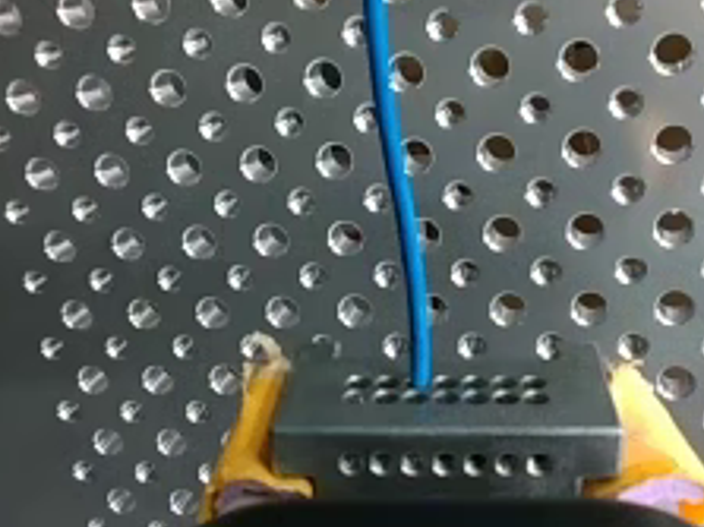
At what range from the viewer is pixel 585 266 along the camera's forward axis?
8.86 inches

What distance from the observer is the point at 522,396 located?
116 millimetres

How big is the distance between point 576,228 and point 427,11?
6.2 cm

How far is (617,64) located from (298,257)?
9.2 cm

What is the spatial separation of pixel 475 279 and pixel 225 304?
6.8 cm

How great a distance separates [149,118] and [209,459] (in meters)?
0.10

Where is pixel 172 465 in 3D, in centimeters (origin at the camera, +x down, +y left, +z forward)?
(5.8, 5.2, 28.0)

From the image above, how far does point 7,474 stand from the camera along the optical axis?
0.30 m

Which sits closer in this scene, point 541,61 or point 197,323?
point 541,61

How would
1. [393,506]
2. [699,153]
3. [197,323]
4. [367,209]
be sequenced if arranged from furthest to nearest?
[197,323] → [367,209] → [699,153] → [393,506]

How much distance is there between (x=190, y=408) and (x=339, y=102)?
101 millimetres

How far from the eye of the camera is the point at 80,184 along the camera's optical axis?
0.26 m

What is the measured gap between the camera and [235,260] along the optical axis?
0.821 ft

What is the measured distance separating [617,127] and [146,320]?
0.14m

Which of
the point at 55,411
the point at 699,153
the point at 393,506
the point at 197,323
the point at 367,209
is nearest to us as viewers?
the point at 393,506

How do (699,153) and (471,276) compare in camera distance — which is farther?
(471,276)

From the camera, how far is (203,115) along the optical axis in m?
0.24

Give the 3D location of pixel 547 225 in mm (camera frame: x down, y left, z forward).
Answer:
(-9, -47, 224)

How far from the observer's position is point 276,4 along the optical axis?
0.22 m

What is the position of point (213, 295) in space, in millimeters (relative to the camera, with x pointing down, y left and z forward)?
(8, 37, 256)

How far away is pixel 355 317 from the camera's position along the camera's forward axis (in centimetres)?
24.9

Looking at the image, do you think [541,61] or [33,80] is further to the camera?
[33,80]

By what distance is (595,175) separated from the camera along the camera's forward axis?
21.7 cm
